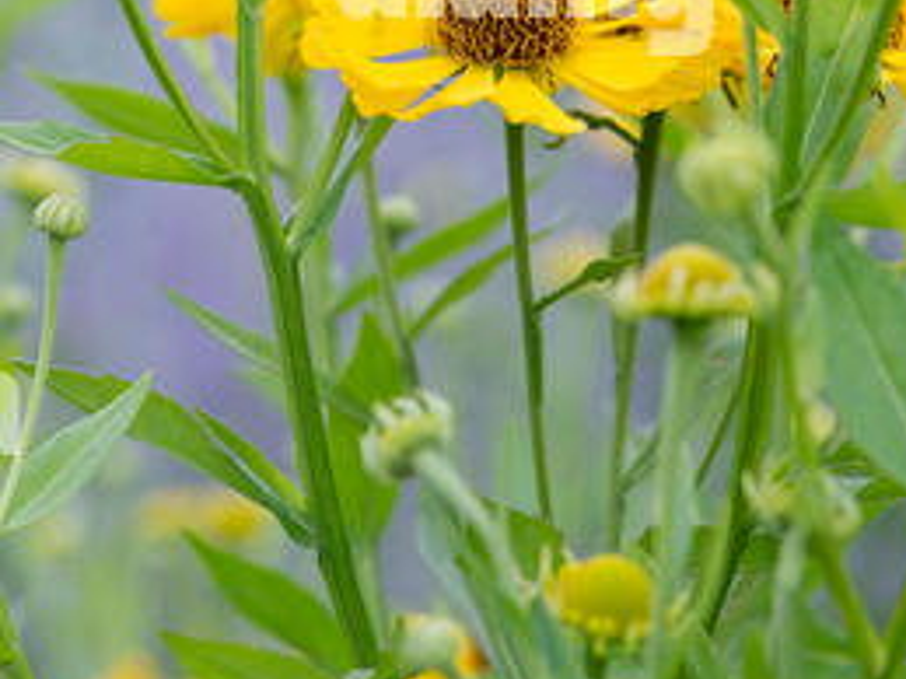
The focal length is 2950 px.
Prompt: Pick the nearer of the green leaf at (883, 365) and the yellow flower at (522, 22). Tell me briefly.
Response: the green leaf

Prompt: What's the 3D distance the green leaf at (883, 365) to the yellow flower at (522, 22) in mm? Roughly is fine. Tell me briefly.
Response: Around 97 millimeters, point to point.

